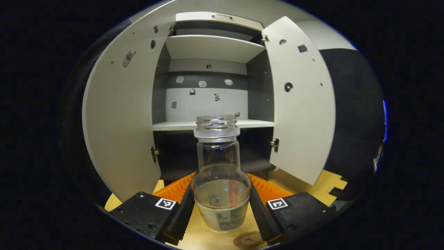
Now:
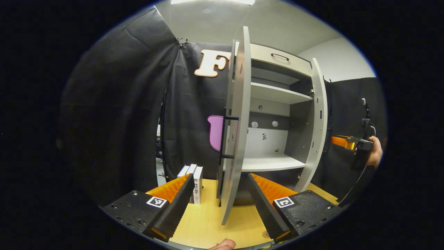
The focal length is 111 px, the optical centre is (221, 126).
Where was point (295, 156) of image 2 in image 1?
[260, 117]
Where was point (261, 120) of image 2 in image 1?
[210, 79]
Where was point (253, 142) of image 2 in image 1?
[203, 104]
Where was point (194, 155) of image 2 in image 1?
hidden
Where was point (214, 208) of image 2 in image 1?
hidden
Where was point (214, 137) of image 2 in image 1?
hidden
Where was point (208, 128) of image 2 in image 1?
hidden
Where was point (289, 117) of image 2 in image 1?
[246, 76]
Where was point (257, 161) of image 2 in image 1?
hidden
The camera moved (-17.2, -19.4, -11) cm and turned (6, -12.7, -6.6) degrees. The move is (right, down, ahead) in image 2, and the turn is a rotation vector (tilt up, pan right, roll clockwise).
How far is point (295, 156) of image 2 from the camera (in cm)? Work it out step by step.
Match in image 1: (260, 117)
Lens distortion: too large to triangulate
Estimated depth ≈ 58.9 cm
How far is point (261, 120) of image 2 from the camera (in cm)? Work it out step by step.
Match in image 1: (210, 79)
Lens distortion: too large to triangulate
Estimated depth ≈ 71.8 cm
